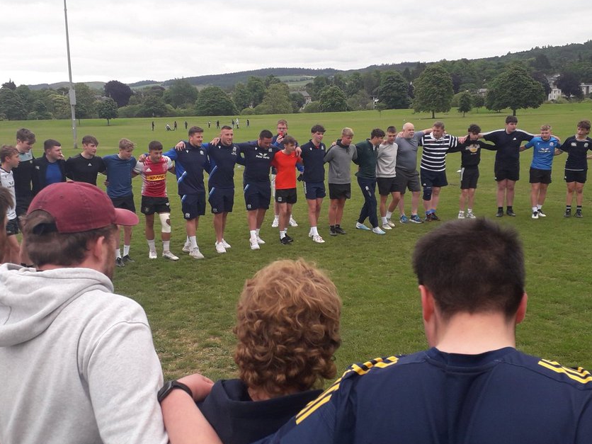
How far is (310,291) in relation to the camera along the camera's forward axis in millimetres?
1790

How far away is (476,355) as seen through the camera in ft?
4.62

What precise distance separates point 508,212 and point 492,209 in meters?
0.97

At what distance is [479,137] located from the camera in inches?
531

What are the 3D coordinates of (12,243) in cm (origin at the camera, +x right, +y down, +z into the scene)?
(-140, 11, 262)

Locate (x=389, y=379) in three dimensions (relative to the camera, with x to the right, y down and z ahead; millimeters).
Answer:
(237, 401, 1432)

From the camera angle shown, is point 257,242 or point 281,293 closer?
point 281,293

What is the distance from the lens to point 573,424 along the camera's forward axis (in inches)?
50.8

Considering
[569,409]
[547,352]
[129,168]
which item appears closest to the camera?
[569,409]

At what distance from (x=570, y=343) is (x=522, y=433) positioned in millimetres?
5914

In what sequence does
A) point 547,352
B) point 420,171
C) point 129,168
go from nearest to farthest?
1. point 547,352
2. point 129,168
3. point 420,171

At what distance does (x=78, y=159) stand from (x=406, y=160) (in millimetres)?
7319

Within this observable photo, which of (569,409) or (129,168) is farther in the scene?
(129,168)

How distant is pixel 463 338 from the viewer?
4.87ft

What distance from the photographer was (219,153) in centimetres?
1083

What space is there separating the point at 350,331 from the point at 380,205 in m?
6.68

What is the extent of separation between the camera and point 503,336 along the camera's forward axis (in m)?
1.51

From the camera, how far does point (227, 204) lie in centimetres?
1085

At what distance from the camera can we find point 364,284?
879 centimetres

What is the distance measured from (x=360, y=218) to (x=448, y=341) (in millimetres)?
11419

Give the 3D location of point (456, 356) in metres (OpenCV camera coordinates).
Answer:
(0.40, 0.33, 1.41)

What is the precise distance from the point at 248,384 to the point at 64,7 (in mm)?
35947
